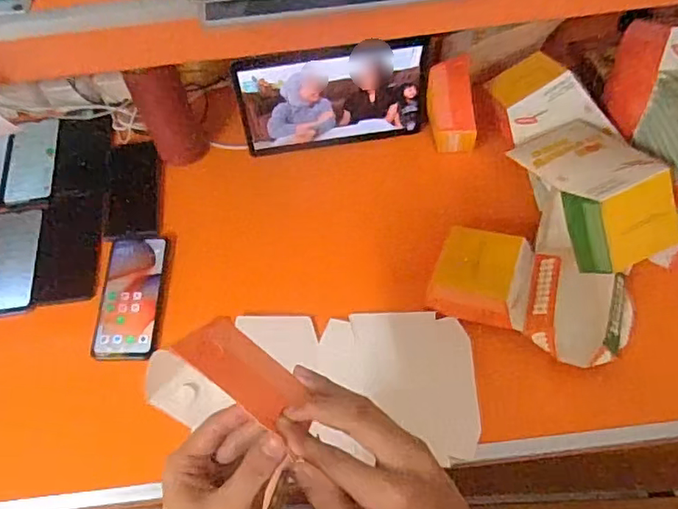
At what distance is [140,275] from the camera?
720mm

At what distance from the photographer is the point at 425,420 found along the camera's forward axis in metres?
0.65

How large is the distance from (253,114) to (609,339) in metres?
0.51

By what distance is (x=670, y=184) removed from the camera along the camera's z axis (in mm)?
609

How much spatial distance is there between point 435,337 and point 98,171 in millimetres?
562

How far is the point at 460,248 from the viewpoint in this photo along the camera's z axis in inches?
26.96

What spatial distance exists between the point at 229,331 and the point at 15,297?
478mm

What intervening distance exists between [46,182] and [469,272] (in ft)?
1.93

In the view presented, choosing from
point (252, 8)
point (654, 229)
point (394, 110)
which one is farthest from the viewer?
point (394, 110)

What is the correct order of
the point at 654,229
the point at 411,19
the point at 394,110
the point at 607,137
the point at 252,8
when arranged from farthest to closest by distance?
the point at 394,110, the point at 607,137, the point at 654,229, the point at 411,19, the point at 252,8

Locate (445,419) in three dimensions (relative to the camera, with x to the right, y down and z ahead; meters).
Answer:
(0.121, 0.189, 0.643)

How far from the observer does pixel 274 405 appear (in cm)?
35.3

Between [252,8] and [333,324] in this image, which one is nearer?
[252,8]

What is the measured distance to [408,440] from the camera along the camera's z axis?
1.121ft

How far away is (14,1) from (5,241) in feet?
1.23

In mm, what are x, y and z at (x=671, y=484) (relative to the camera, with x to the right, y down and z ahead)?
(564, 392, 970)

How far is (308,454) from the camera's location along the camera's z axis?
0.33 metres

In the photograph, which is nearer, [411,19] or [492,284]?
[411,19]

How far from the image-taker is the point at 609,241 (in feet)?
2.00

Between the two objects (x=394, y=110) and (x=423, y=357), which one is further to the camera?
(x=394, y=110)

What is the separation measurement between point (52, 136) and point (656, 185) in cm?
78.2

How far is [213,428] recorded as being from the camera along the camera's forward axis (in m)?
0.36

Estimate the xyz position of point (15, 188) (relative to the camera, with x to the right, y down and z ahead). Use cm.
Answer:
(-44.9, -9.1, 77.2)
